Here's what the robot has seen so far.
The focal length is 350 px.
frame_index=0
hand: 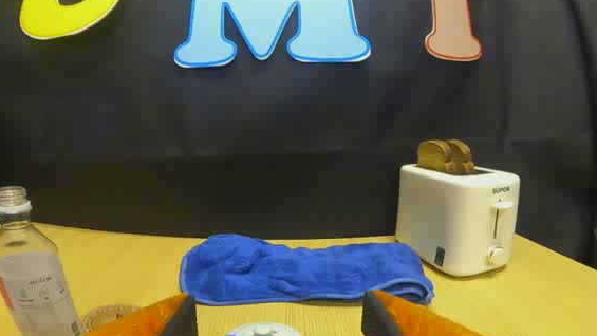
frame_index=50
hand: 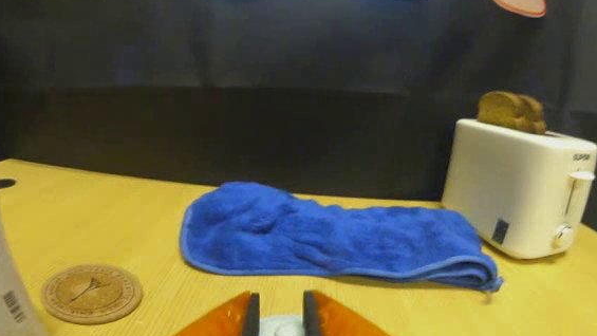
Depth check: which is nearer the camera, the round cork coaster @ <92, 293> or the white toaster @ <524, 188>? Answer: the round cork coaster
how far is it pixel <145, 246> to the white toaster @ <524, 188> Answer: 0.410 m
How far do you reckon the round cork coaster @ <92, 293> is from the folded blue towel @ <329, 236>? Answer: 0.224 m
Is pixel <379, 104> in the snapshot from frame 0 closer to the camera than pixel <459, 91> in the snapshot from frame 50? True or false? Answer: false
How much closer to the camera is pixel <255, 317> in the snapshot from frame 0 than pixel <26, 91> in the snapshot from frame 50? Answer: 0.138 m
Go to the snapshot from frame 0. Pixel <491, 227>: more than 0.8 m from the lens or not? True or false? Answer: false
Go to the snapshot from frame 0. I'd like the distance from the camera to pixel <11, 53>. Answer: 0.516 m
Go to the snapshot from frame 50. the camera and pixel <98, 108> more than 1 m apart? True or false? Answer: false
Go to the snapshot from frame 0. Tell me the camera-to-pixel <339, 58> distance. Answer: 0.594 m
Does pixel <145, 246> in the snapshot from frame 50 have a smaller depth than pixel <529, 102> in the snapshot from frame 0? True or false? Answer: true
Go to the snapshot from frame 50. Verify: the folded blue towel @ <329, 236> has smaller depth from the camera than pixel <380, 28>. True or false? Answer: true
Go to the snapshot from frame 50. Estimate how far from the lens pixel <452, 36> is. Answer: 0.474 m
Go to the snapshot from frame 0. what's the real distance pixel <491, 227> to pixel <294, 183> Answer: 0.348 m
